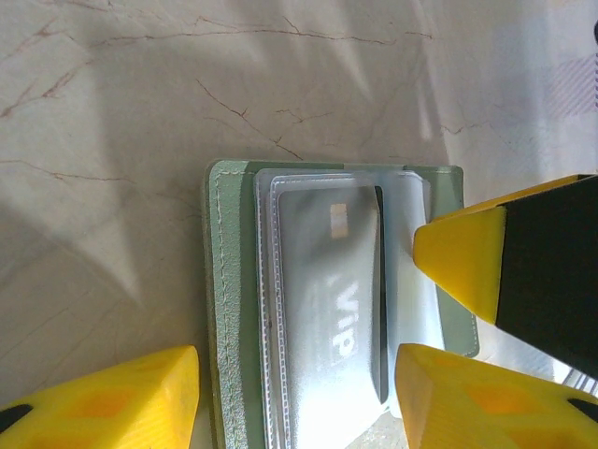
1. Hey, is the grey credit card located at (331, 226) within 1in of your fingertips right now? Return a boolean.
false
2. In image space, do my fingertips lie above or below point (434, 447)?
above
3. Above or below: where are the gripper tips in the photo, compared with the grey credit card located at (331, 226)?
below
